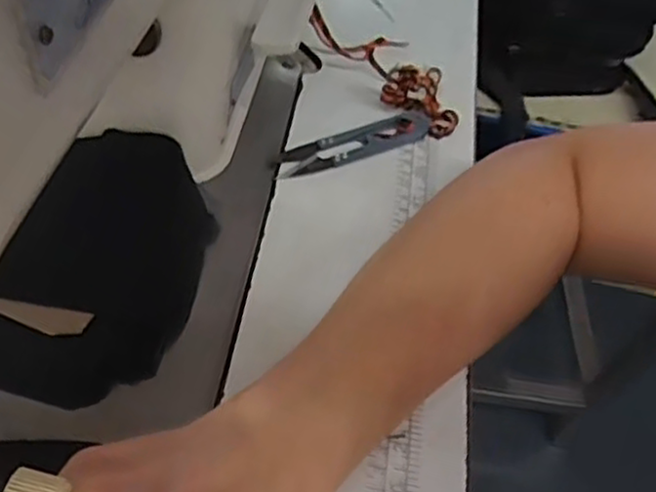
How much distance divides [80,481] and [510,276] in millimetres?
196

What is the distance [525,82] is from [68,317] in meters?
0.47

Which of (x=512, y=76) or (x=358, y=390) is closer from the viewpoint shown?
(x=358, y=390)

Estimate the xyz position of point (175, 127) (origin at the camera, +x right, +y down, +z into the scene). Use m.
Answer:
(-0.078, -0.059, 0.368)

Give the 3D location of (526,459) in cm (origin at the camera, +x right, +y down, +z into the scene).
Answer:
(31.6, 34.4, 115.4)

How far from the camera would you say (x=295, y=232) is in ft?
1.25

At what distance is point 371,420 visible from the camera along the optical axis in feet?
0.87

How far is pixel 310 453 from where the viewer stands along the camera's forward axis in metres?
0.25

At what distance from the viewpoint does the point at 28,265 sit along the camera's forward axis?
302mm

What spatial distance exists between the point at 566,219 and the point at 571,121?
366mm

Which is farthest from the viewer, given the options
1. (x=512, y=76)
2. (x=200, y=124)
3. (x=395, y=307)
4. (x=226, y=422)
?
(x=512, y=76)

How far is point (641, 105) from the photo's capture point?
2.234 ft

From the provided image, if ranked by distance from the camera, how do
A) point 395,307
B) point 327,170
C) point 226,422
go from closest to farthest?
point 226,422 < point 395,307 < point 327,170

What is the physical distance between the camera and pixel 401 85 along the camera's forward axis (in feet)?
1.46

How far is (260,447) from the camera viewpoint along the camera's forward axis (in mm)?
243

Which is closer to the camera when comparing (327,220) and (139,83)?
(139,83)

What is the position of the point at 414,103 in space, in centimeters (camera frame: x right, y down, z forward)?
(5.1, -8.5, 45.8)

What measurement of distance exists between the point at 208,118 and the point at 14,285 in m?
0.14

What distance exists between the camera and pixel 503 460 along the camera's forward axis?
1.14 meters

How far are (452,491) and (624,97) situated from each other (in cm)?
48.3

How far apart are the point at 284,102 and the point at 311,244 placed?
5.10 inches

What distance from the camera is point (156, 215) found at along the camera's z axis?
0.35 metres

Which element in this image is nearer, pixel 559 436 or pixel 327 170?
pixel 327 170
